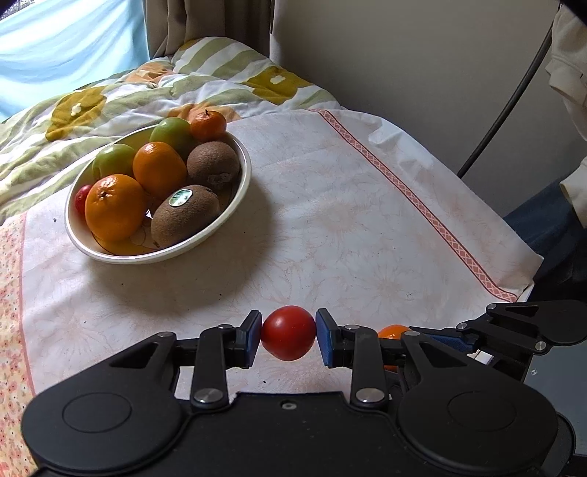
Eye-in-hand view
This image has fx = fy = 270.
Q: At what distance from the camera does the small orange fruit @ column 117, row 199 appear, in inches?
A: 7.6
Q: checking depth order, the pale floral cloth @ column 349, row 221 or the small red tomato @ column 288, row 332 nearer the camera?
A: small red tomato
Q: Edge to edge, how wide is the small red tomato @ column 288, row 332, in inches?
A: 1.2
